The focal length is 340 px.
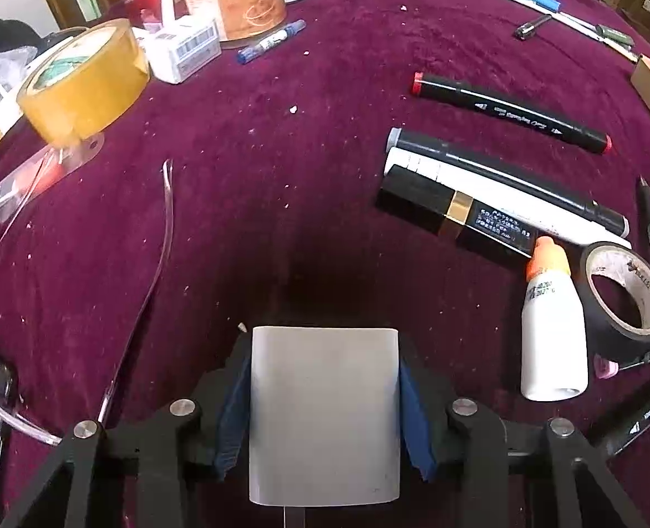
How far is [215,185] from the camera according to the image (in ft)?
0.54

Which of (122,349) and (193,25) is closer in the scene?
(122,349)

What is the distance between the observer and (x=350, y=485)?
8.7cm

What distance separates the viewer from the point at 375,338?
0.338 feet

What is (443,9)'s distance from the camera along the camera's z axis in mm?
258

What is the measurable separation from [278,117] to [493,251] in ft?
0.45

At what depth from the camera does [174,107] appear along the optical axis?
0.20m

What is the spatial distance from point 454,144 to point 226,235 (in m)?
0.12

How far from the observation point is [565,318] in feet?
0.35

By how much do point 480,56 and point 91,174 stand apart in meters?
0.30

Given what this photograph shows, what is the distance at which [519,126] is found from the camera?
0.593 feet

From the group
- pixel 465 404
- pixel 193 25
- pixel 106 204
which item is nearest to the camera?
pixel 465 404

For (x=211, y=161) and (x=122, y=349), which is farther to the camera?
(x=211, y=161)

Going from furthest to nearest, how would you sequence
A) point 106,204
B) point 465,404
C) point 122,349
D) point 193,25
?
point 193,25 > point 106,204 > point 122,349 > point 465,404

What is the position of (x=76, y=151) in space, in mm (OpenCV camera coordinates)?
(-174, -77, 184)

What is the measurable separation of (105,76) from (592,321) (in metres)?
0.31

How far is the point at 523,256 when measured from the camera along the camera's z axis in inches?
5.02

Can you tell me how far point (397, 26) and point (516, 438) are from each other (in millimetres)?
296

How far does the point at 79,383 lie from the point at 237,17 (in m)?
0.26

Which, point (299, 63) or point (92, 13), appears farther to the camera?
point (92, 13)

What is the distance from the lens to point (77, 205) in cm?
16.5

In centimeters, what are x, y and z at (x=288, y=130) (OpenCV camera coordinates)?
(-2.0, -7.4, 17.9)

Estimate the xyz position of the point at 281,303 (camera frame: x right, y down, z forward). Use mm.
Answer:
(-18, 16, 137)
